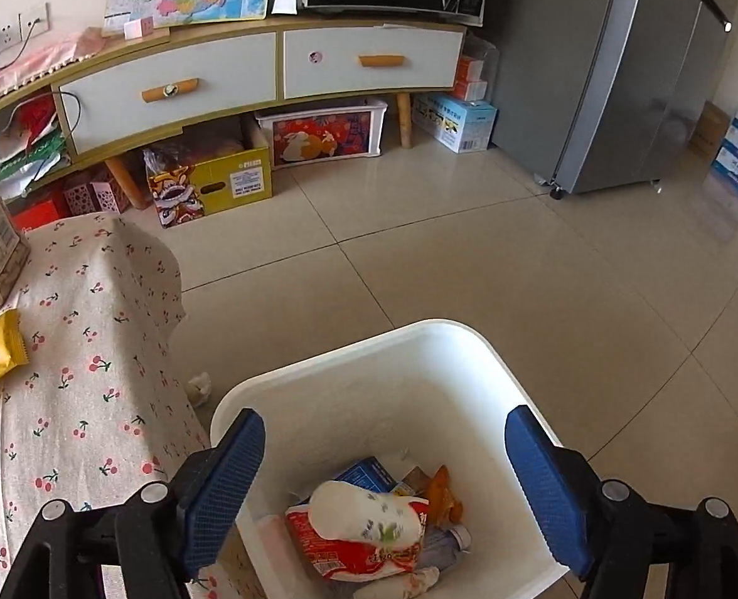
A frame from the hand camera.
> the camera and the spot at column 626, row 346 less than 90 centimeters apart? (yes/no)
yes
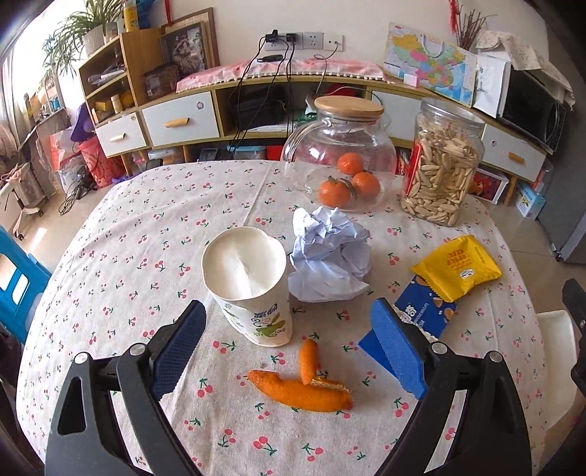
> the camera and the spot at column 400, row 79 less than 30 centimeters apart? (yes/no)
no
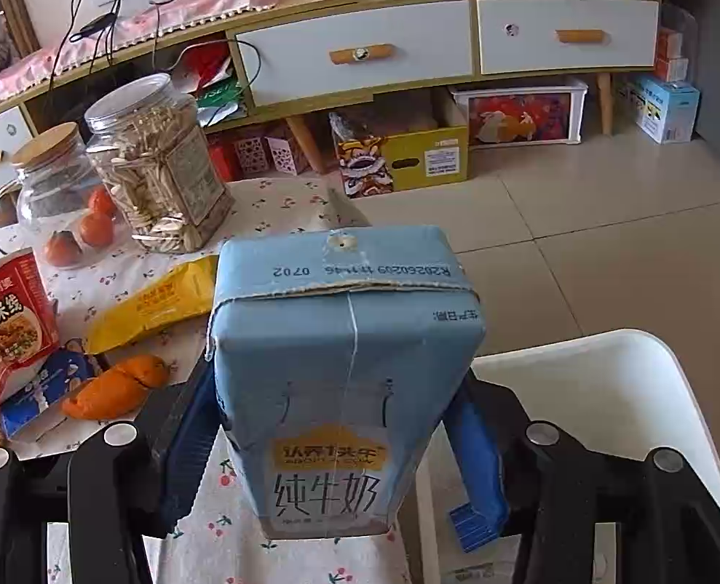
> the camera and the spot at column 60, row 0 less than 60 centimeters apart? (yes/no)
no
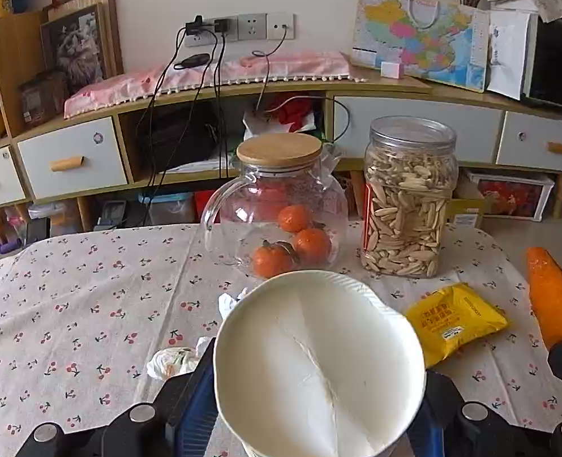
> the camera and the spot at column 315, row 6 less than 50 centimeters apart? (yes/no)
no
